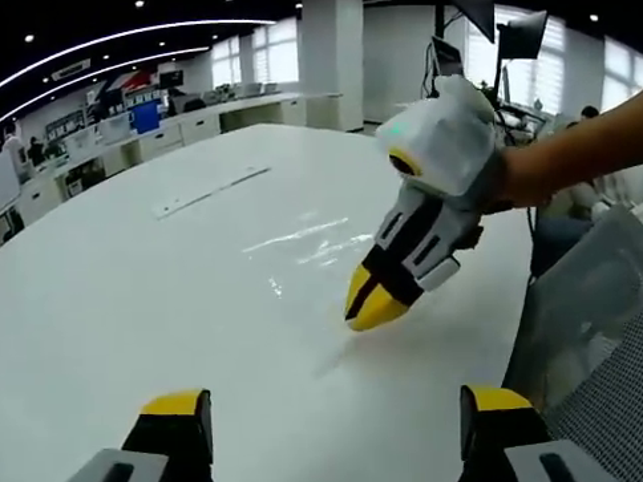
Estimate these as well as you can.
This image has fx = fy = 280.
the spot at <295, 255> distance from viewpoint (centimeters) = 36
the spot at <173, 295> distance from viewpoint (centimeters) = 30
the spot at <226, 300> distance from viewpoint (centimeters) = 29
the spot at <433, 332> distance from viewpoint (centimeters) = 25
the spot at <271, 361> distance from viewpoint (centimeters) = 23
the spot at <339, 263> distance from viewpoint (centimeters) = 34
